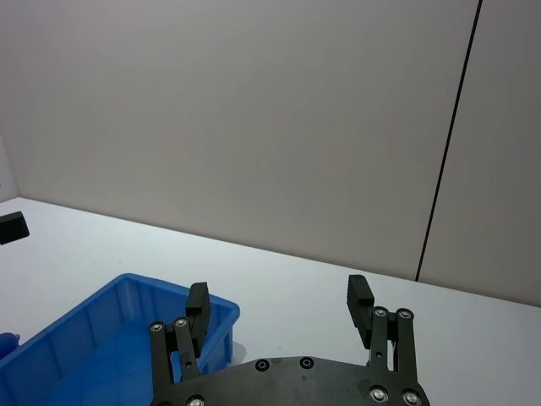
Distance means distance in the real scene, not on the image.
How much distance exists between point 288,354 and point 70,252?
1.494ft

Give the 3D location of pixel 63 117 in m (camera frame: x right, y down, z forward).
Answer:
(-0.447, -0.185, 0.716)

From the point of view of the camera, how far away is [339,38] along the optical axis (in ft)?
1.562

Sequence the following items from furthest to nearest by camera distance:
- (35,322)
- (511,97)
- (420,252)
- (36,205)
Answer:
(36,205) → (420,252) → (35,322) → (511,97)

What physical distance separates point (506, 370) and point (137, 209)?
69.9 centimetres

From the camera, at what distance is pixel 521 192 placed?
1.502 feet

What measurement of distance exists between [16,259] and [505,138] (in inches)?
32.03

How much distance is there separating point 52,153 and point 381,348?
863 millimetres

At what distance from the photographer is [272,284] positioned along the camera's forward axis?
54.9cm

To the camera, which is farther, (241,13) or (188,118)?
(188,118)

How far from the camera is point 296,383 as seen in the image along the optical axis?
99 millimetres

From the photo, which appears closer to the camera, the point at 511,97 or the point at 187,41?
the point at 511,97

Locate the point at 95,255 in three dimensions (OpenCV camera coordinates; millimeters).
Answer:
(-322, 96, 613)

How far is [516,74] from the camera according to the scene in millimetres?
415

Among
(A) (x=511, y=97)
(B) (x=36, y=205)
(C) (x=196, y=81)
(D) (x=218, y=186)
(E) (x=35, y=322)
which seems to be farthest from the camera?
(B) (x=36, y=205)

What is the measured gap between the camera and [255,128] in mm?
572

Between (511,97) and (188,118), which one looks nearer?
(511,97)

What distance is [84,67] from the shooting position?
0.652 meters

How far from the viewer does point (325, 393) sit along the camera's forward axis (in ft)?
0.312

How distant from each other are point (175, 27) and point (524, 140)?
21.86 inches

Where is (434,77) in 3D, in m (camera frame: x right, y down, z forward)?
(0.225, -0.172, 0.450)

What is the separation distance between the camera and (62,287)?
0.531m

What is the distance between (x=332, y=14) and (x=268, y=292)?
1.392 feet
